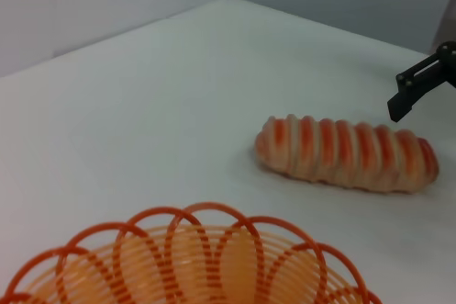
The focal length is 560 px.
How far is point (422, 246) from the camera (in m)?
0.391
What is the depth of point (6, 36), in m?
0.486
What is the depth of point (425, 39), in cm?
83.6
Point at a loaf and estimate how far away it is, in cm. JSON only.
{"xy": [350, 153], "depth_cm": 41.9}
